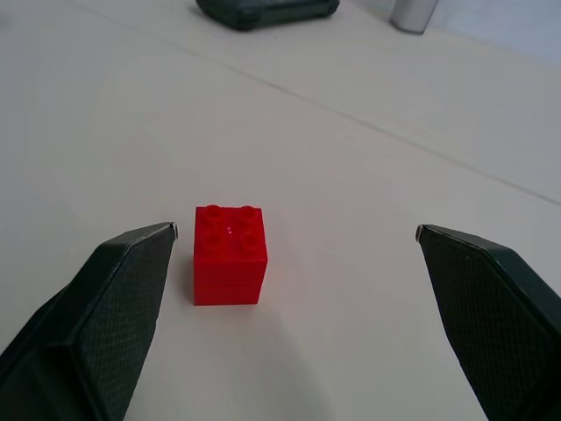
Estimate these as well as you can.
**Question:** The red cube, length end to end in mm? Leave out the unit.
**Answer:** 45

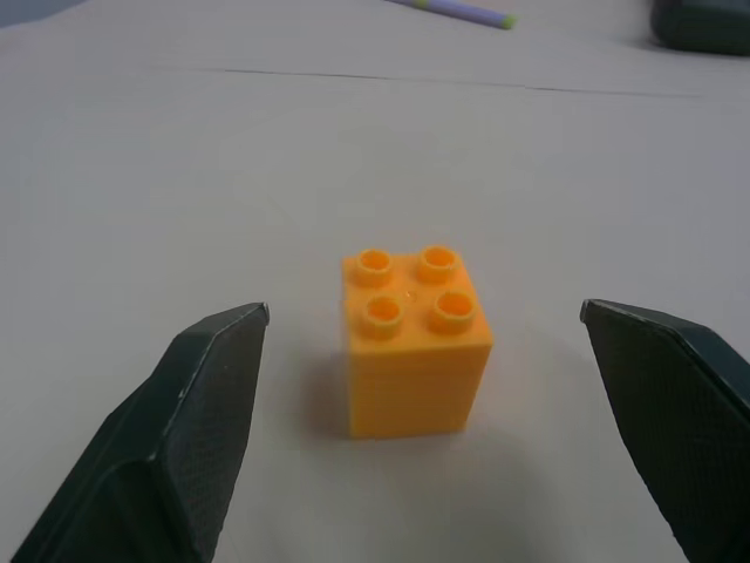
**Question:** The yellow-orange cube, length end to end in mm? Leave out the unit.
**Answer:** 47

